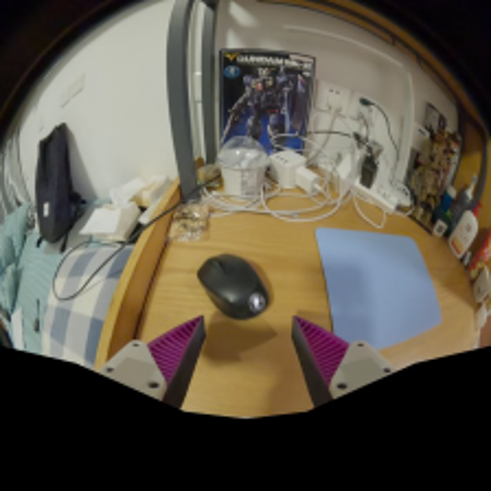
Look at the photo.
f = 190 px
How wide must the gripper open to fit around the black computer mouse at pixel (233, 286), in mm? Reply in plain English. My estimate is 58 millimeters.
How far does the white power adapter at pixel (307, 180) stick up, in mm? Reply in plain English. Its top is 46 millimeters up.
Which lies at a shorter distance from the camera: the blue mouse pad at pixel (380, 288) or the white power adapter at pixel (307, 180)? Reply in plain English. The blue mouse pad is nearer.
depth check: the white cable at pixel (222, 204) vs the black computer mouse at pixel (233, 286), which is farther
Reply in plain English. The white cable is further.
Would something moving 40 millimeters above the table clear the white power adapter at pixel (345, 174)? No
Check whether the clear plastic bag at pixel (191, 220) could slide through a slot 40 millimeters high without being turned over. Yes
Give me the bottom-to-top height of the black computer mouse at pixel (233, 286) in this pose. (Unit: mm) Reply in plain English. It's 37 millimeters tall.
